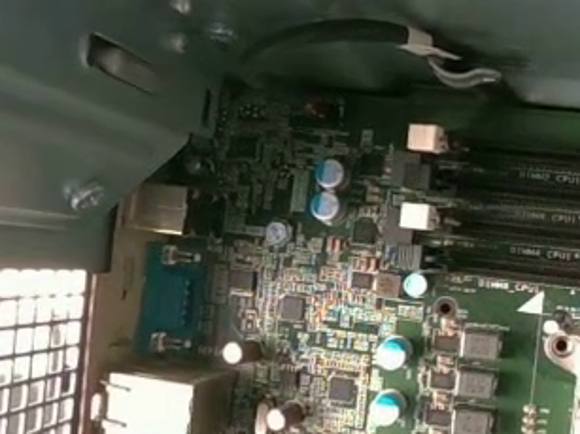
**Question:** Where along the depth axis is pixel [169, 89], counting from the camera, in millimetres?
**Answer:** about 161 millimetres

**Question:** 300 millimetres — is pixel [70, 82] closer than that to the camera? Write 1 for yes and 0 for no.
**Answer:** 1

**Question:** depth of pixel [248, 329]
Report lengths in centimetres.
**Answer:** about 21.6 centimetres

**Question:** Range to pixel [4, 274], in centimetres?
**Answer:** about 16.3 centimetres

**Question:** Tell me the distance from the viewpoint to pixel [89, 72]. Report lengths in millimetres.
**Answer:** about 136 millimetres

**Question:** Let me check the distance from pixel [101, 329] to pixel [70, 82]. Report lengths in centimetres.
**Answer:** about 8.2 centimetres

